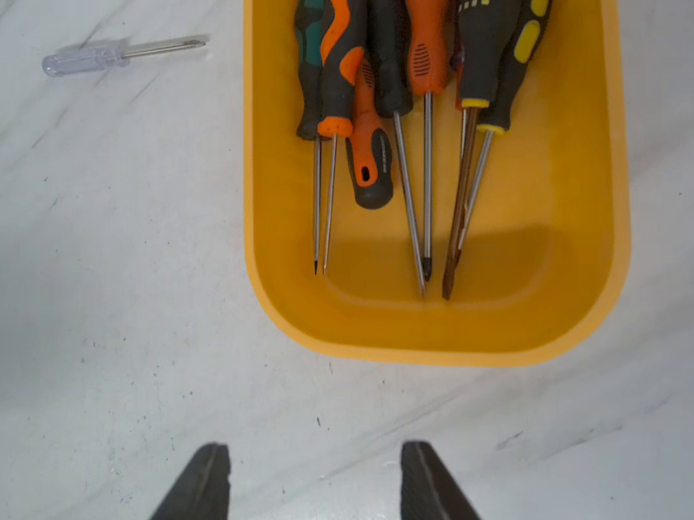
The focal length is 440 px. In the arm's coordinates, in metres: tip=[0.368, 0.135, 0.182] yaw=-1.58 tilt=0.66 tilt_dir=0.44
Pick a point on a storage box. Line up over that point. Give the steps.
Storage box: pixel (267, 112)
Where the gripper would land: (409, 349)
Gap right in the image ≈ -0.066 m
Gap up in the image ≈ 0.119 m
Image right, in the arm's axes = (cos(yaw), sin(yaw)) = (cos(-1.58), sin(-1.58)) = (-0.009, -1.000)
Image up, in the arm's axes = (-sin(yaw), cos(yaw)) = (1.000, -0.009)
Move = gap right × image right + gap up × image up = -0.066 × (-0.009, -1.000) + 0.119 × (1.000, -0.009) = (0.120, 0.065) m
Goal = tip + move = (0.368, 0.135) + (0.120, 0.065) = (0.488, 0.200) m
Distance to move = √(0.120² + 0.065²) = 0.136 m
Lined up already (within 0.02 m)? 0.136 ≥ 0.02, so no
